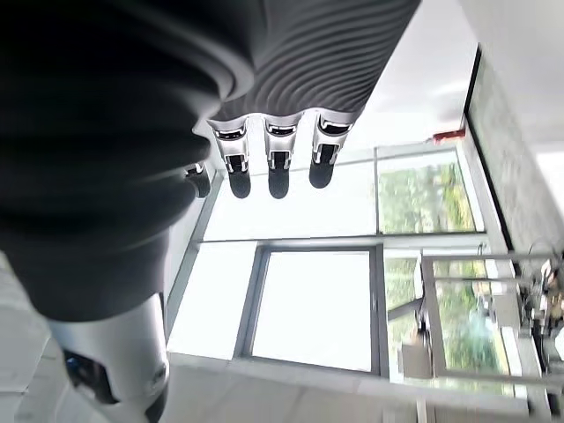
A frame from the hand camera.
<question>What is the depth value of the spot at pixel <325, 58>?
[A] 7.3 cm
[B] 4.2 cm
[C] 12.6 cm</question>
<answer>[A]</answer>
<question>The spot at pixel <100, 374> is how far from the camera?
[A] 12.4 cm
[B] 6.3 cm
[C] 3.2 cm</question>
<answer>[B]</answer>
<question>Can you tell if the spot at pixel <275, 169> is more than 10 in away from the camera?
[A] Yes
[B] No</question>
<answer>[B]</answer>
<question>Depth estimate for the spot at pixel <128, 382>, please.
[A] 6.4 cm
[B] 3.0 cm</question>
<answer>[A]</answer>
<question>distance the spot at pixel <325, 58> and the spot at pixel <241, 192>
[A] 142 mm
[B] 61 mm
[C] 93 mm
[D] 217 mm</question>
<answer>[A]</answer>
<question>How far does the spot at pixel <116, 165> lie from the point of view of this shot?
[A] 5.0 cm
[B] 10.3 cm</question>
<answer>[A]</answer>
